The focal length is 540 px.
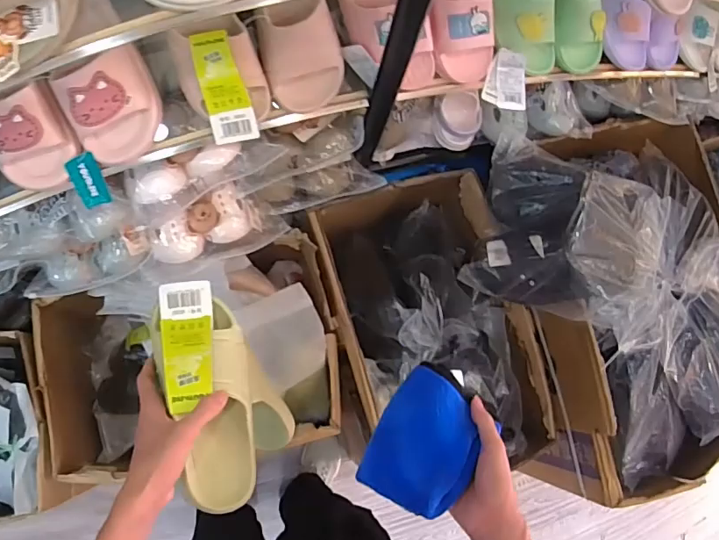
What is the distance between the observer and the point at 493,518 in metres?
0.476

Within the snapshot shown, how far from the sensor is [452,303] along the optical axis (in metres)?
1.130

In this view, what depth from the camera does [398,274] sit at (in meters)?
1.052

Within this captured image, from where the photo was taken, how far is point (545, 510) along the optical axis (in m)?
1.596

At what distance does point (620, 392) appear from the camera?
815mm

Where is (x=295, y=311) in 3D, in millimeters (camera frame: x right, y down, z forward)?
(-108, 70, 910)

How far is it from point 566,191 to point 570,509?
128.4 centimetres

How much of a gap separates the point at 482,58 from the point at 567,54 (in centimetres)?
15.7

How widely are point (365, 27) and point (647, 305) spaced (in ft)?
1.853

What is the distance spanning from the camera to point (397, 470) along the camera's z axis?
0.516 metres

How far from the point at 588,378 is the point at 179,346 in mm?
692

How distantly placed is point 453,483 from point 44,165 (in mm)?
610

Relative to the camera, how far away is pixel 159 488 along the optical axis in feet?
1.436

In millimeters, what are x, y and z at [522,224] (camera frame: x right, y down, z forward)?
(267, -79, 843)

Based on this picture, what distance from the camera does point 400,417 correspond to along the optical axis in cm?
54.9

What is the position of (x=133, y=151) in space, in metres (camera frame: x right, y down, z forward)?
(-0.280, -0.161, 0.644)

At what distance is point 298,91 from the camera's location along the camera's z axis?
67.4 cm

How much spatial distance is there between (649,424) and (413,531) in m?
1.028
